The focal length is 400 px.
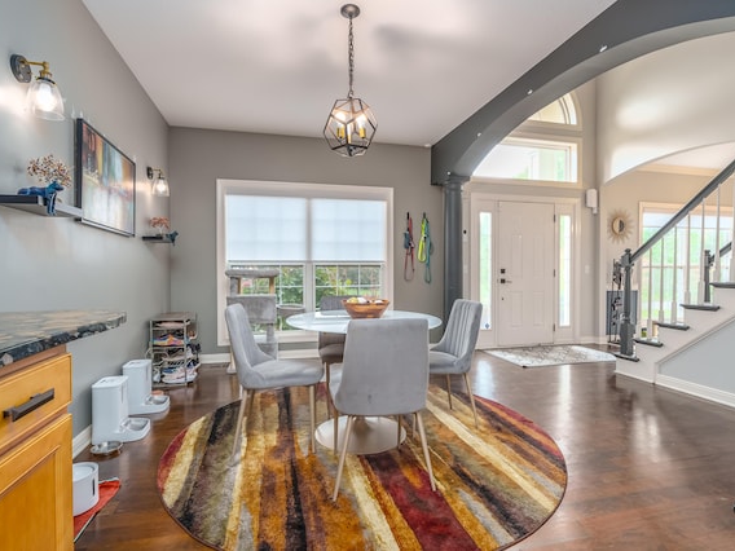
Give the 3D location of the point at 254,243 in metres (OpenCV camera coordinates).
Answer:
(-1.32, -0.37, 4.66)

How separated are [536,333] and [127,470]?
498 centimetres

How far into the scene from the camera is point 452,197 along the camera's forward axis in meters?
4.88

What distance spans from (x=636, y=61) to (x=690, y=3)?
363 centimetres

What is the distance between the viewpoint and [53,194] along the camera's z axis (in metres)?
1.78

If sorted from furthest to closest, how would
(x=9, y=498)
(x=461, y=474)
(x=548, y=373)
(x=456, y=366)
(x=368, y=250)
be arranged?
(x=368, y=250) → (x=548, y=373) → (x=456, y=366) → (x=461, y=474) → (x=9, y=498)

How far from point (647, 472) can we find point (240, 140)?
4657 mm

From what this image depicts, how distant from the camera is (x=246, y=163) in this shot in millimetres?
4628

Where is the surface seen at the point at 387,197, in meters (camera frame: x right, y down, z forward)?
(0.25, -0.98, 5.02)

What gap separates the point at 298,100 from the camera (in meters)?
3.78

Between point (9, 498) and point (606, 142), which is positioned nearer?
point (9, 498)

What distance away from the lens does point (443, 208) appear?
17.1ft

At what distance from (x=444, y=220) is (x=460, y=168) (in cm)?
76

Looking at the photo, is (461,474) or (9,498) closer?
(9,498)

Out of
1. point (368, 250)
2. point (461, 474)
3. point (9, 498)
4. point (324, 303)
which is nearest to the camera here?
point (9, 498)

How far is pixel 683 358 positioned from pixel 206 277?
189 inches

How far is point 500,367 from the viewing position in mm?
4364

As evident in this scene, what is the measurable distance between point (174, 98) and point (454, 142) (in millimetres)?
2902

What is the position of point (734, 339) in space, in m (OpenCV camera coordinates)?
(2.94, 0.51, 3.21)

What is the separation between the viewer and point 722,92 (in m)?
3.96

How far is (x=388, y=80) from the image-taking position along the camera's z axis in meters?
3.41

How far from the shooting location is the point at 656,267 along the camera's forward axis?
5910 mm

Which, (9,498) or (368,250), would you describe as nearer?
(9,498)
